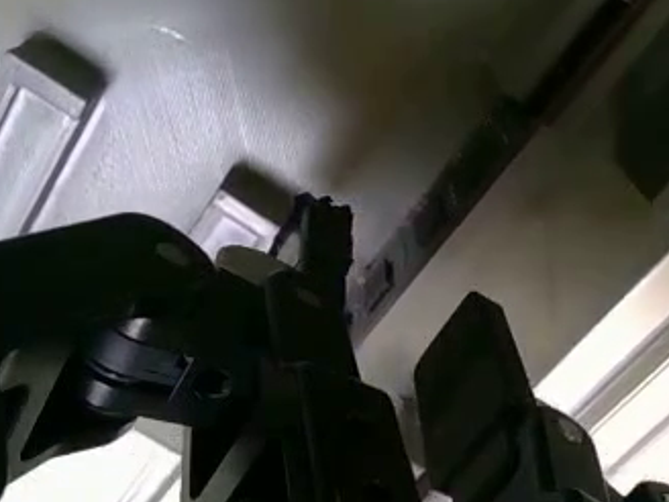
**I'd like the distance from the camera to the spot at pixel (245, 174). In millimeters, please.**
174 mm

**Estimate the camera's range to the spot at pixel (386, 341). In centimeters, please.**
18.6 cm

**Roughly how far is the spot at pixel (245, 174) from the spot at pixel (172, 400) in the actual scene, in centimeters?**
8.0 cm

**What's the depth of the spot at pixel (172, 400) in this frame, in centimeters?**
10.2 cm

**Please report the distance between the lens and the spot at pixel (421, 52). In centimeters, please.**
16.3 cm

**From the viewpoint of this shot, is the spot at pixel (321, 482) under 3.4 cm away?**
no

